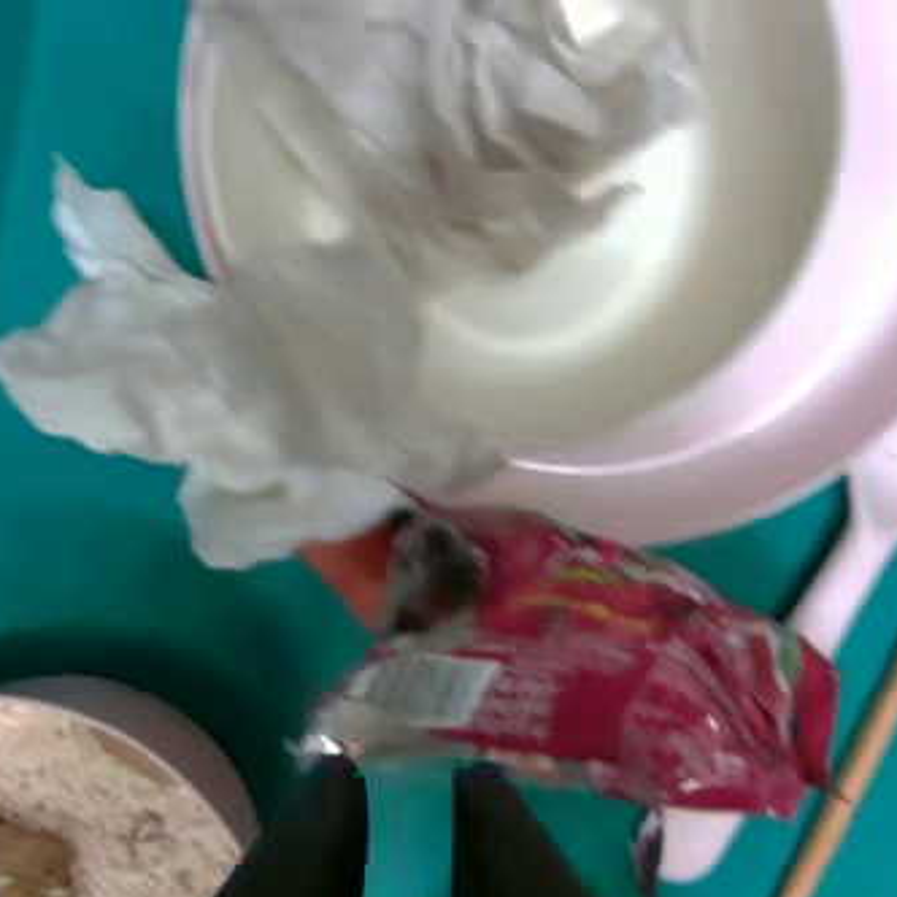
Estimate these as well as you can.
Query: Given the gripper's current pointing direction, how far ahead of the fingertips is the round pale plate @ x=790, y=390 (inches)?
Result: That'd be 5.0in.
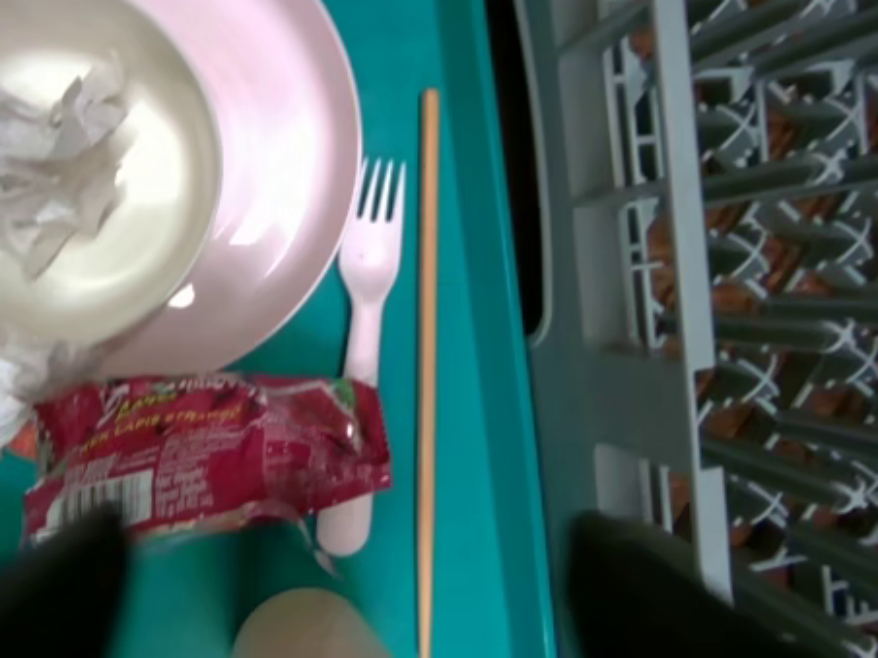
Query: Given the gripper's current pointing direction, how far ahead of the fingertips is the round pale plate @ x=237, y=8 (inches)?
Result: That'd be 7.4in.
